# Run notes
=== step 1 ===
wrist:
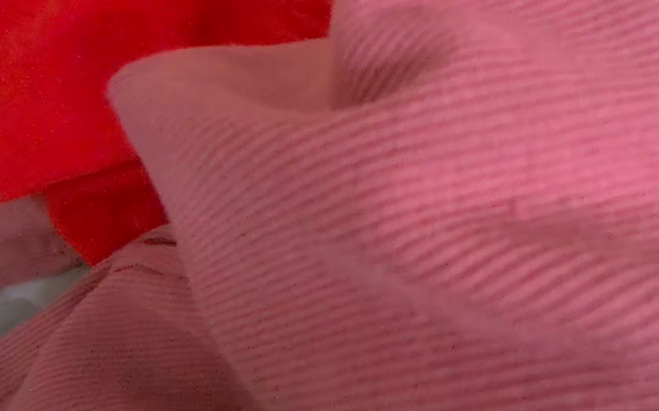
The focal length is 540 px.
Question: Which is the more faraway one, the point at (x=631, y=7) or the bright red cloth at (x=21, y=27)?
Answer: bright red cloth at (x=21, y=27)

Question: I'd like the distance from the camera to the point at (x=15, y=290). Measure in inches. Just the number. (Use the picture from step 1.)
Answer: 8.2

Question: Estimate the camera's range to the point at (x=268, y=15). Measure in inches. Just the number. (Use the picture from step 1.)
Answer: 7.7

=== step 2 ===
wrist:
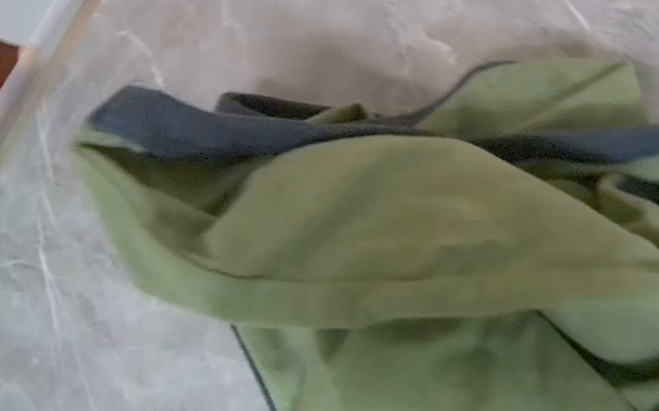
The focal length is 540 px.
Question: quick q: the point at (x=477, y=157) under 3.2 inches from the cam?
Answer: no

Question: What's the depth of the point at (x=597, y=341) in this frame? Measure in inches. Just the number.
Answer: 5.9

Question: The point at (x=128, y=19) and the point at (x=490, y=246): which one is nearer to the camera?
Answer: point at (x=490, y=246)

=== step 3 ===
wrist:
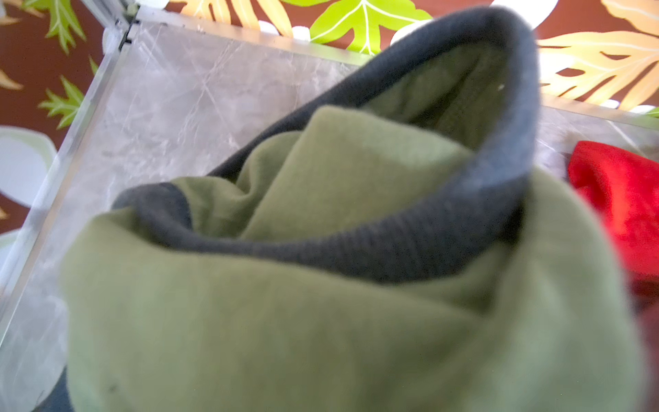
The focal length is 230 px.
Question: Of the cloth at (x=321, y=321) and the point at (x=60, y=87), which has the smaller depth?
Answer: cloth at (x=321, y=321)

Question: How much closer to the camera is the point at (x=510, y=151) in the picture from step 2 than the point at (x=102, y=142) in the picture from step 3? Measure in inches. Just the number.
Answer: 1.8

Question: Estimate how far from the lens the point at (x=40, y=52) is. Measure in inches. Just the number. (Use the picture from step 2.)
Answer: 15.2

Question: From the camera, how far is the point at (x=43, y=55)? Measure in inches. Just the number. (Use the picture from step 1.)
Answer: 6.9

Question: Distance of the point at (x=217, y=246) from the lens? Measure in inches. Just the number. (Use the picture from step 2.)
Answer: 6.2

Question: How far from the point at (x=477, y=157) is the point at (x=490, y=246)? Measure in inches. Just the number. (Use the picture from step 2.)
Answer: 1.2

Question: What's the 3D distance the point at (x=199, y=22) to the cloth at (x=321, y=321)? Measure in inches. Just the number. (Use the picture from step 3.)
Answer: 15.5

